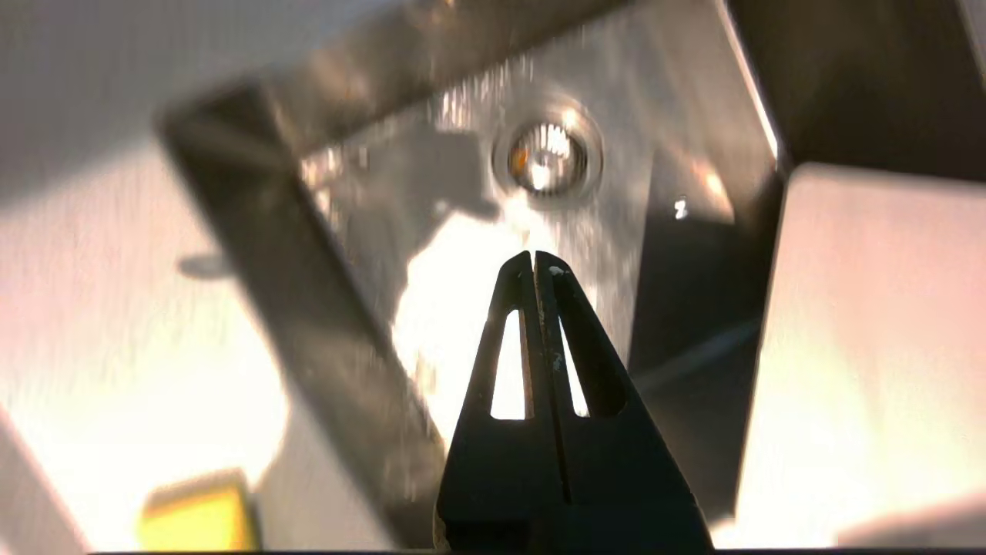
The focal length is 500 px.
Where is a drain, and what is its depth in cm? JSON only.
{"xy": [549, 149], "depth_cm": 50.6}
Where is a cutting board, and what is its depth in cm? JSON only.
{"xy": [870, 346], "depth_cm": 33.9}
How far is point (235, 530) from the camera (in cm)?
28.5
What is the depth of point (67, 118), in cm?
27.2
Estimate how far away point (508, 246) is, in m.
0.512
